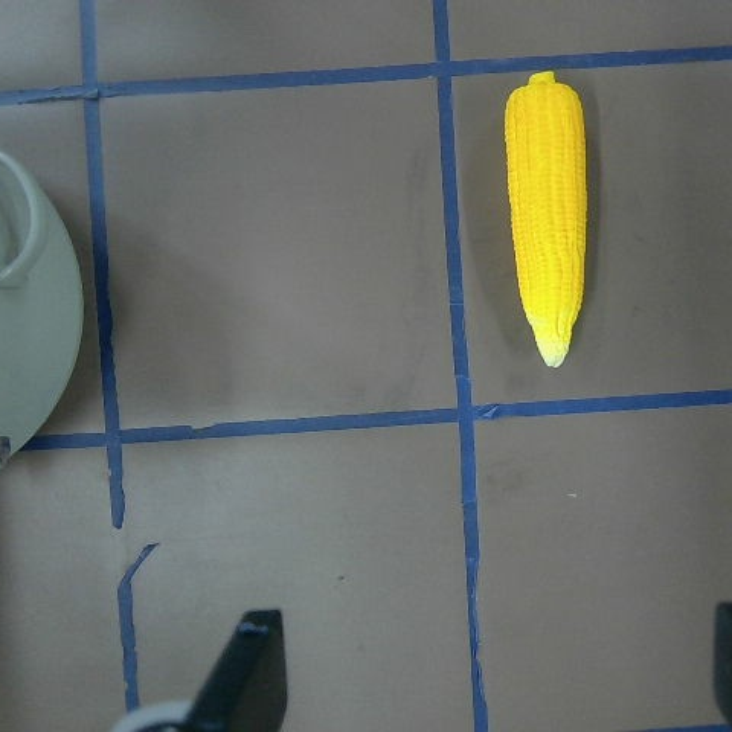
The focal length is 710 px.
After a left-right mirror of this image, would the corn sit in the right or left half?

left

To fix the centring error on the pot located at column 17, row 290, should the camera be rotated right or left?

left

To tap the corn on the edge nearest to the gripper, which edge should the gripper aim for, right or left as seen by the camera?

left

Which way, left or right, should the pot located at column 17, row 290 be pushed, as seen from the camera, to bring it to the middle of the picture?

right

